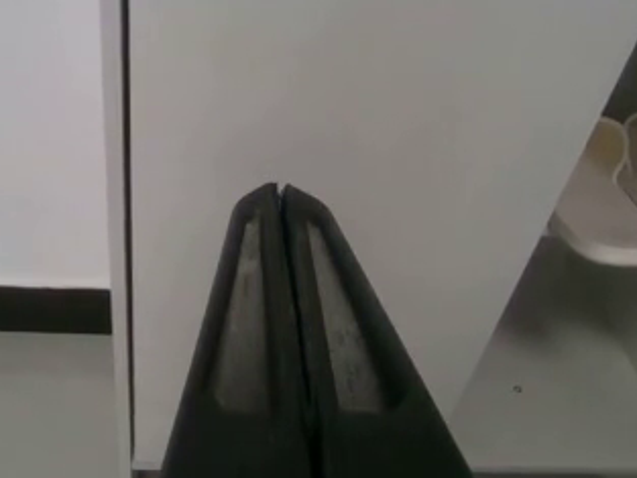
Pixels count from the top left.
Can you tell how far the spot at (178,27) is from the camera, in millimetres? 190 mm from the camera.
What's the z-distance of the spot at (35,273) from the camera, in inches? Close to 18.6 in.
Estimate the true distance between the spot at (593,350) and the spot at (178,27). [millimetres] Somewhere around 387 mm.
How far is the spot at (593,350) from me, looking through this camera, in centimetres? About 47.7 cm from the camera.
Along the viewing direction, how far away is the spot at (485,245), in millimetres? It's about 273 mm away.
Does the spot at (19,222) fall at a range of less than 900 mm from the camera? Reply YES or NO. YES
